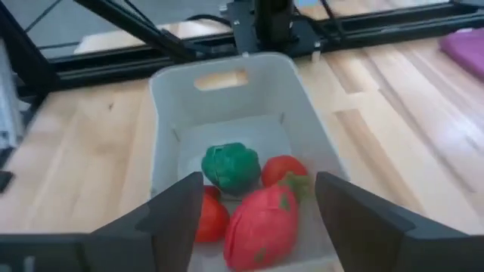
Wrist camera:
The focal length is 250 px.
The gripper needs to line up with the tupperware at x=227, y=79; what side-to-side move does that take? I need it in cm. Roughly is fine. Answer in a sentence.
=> Relative to the jaws, the side-to-side position of the tupperware at x=227, y=79 is 3 centimetres to the left.
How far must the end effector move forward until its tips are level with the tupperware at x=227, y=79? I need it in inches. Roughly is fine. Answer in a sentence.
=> Depth-wise, along the approach, the tupperware at x=227, y=79 lies in front of the fingers by 11 inches.
